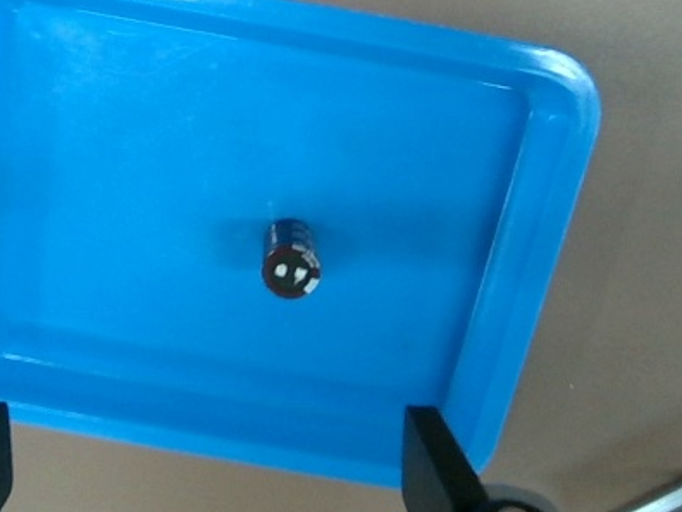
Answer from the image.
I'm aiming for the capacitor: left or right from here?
right

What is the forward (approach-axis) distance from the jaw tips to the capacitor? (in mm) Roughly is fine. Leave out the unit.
176

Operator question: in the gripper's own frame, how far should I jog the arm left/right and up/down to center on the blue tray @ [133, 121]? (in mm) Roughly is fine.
54 left and 82 up

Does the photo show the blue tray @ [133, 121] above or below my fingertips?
above

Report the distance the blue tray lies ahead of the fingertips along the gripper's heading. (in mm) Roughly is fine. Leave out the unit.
215

